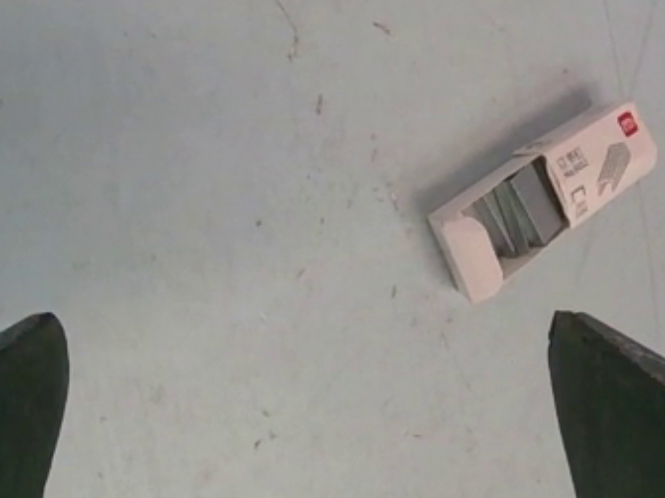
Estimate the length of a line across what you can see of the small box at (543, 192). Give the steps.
Real size ≈ 3.2 cm
Edge pixels: (515, 154), (569, 228)
Apparent size = √((569 - 515)² + (228 - 154)²) = 92 px
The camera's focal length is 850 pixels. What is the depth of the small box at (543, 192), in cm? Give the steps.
Distance from the camera = focal length · real size / apparent size = 850 · 3.2 / 92 = 29.6 cm
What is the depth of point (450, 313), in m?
0.282
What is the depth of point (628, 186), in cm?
31.3
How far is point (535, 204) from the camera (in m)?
0.288
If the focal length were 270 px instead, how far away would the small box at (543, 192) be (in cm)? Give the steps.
Distance from the camera = focal length · real size / apparent size = 270 · 3.2 / 92 = 9.4 cm
